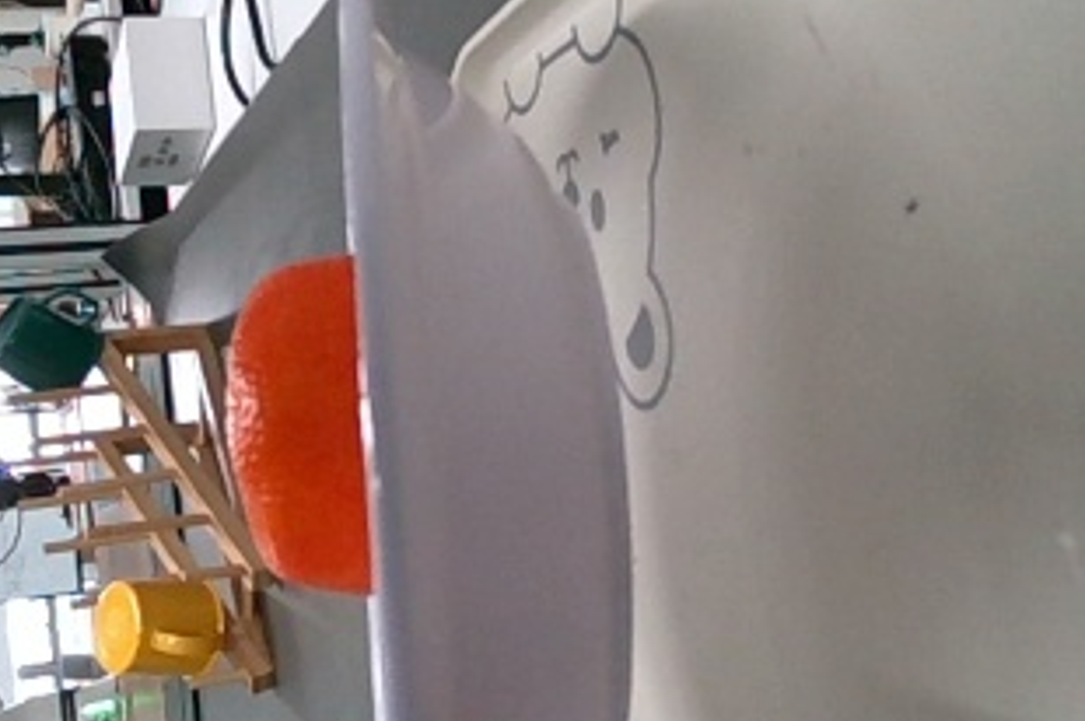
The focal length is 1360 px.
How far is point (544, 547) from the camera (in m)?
0.183
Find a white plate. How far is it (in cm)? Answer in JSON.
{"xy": [491, 397], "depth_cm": 18.0}
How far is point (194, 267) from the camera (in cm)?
110.3
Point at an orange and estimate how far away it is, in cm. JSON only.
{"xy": [288, 386], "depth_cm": 23.7}
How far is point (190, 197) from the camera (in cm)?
107.2
